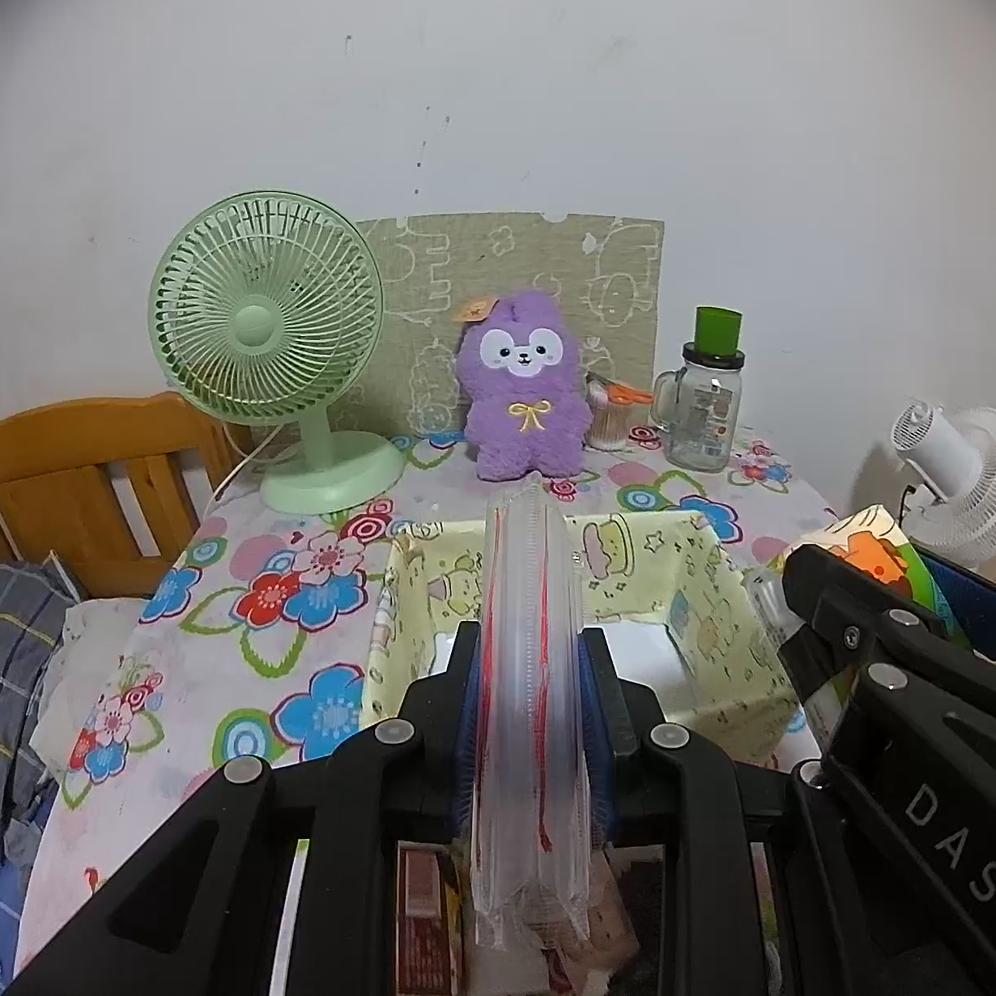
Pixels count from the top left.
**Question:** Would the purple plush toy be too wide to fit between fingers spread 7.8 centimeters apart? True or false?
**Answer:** true

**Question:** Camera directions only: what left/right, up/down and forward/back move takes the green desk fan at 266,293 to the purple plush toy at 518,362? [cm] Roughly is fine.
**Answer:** right 20 centimeters, then down 1 centimeter, then forward 19 centimeters

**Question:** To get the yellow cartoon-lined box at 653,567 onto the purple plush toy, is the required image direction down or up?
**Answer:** up

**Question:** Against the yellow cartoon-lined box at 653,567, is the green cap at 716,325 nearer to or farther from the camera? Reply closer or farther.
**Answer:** farther

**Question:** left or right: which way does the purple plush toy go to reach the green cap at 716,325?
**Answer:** right

